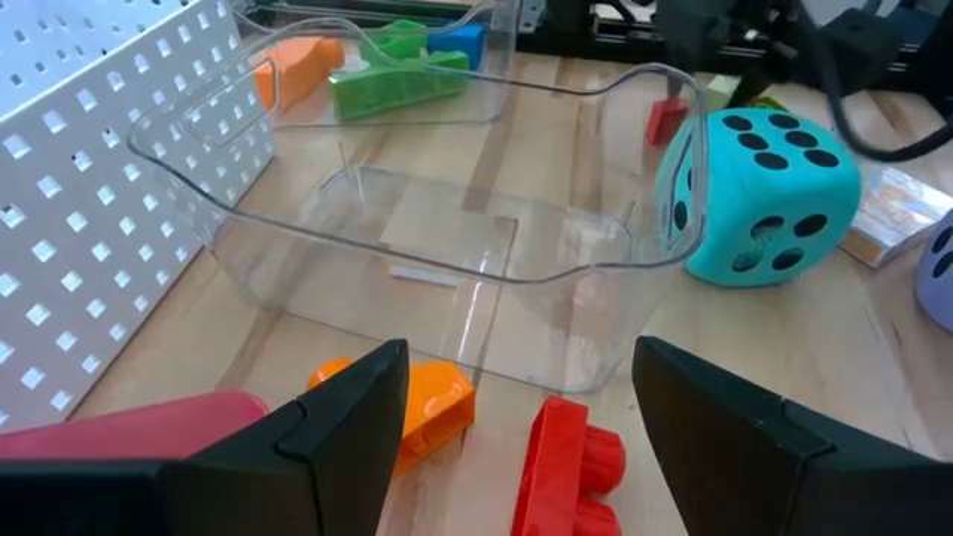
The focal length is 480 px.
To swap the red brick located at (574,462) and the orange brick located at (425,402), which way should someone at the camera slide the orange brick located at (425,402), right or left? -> Right.
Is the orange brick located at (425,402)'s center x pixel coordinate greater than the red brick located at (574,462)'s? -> No.
